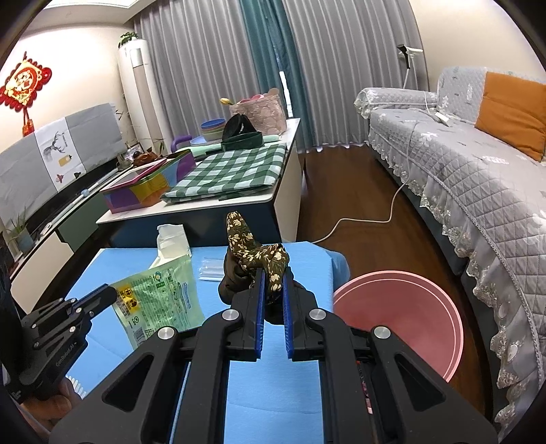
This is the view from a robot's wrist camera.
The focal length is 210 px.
### The pink bin @ (399,318) and the brown flowered scrunchie @ (254,263): distance? (in millimeters) Use a full sentence.
The real-world distance between the pink bin @ (399,318) and the brown flowered scrunchie @ (254,263) is approximately 385 millimeters.

### Give me the range from the camera to the green packet @ (160,301). (in millimeters) Use a full sentence.
Seen from the camera, the green packet @ (160,301) lies at a depth of 194 millimeters.

### From this vantage point, how far off is the pink bin @ (399,318)? (in millimeters) Use a full sentence.
Measured from the camera, the pink bin @ (399,318) is 340 millimeters away.

### What's the distance from my viewpoint to the brown flowered scrunchie @ (254,263)? (in millimeters) Use a full sentence.
The distance between the lens and the brown flowered scrunchie @ (254,263) is 124 millimeters.

